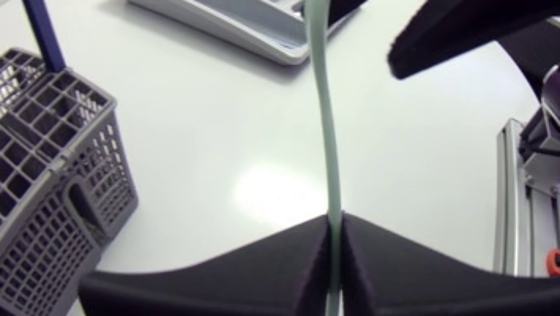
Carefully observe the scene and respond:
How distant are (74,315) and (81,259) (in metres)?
0.048

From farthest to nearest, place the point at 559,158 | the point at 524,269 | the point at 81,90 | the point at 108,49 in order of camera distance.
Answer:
the point at 108,49 → the point at 559,158 → the point at 524,269 → the point at 81,90

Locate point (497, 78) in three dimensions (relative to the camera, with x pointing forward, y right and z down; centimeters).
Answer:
(53.5, 38.1, -13.8)

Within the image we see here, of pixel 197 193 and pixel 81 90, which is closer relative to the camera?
pixel 81 90

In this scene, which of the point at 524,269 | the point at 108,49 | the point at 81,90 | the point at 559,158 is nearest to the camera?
the point at 81,90

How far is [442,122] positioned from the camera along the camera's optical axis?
0.432 m

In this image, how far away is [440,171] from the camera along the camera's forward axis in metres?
0.378

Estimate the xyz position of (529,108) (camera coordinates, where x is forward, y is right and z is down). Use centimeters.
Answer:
(49.3, 41.8, -7.9)

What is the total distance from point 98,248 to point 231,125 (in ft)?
0.623

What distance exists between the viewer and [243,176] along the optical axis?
0.342m

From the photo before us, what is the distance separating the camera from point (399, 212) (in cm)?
33.8

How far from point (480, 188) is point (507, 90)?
10.21 inches

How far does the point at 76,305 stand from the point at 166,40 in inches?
14.19

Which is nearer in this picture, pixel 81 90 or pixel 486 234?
pixel 81 90

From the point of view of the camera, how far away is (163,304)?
1.61 inches

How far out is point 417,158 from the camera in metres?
0.386

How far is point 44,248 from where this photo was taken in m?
0.190

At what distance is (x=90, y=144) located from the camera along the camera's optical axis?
0.685 feet

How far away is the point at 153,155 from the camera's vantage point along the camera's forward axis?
0.343m

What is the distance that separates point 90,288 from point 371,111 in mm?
415

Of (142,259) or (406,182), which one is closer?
(142,259)

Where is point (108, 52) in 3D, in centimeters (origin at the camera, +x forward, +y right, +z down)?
(43.2, -23.8, -13.5)

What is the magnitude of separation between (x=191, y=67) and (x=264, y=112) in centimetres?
11.9
